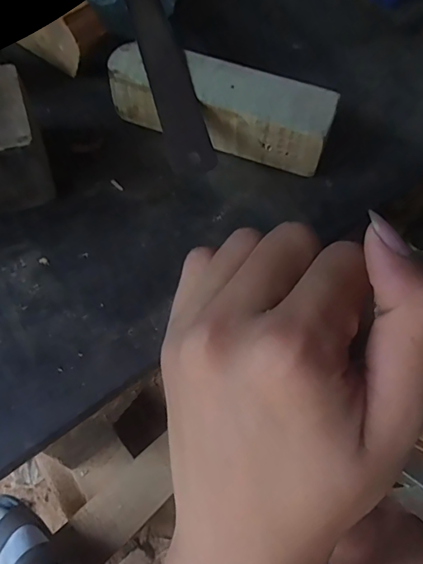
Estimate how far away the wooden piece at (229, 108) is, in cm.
24.2
